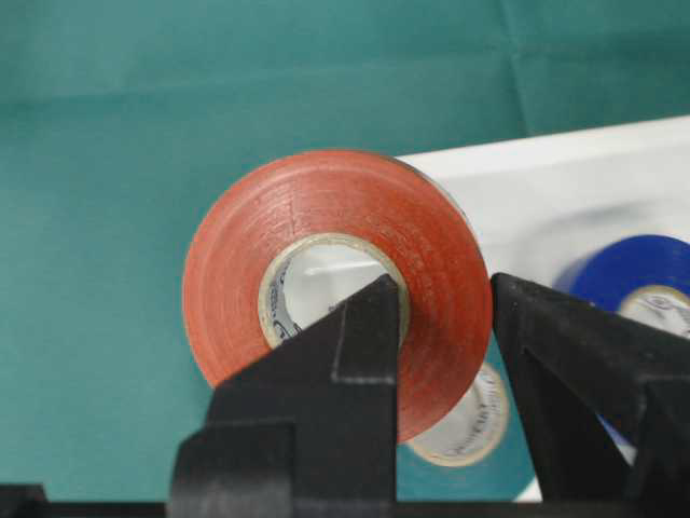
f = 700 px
Question: Measure how far the surface at x=445, y=462 and the surface at x=408, y=67 are from each other. (in mm)
Answer: 148 millimeters.

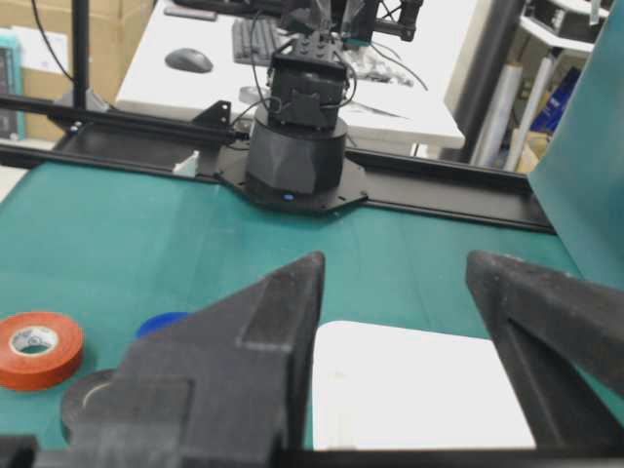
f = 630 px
Question: Measure how far the surface at x=339, y=389 and the surface at x=484, y=179 are from each other. (in mm)
Answer: 587 millimeters.

